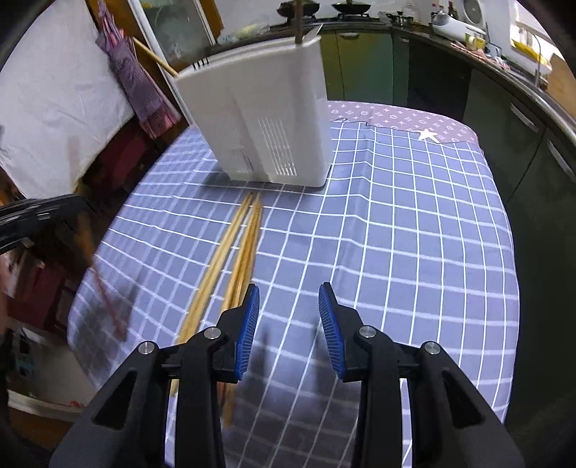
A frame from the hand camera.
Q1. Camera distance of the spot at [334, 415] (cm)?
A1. Around 13cm.

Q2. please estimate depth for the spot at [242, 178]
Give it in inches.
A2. Around 11in.

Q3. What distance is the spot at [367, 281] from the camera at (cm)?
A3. Around 18cm.

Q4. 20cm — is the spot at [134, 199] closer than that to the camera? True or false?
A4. False.

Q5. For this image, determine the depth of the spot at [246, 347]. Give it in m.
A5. Around 0.08m.

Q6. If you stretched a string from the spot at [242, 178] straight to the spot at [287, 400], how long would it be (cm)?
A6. Around 26cm.

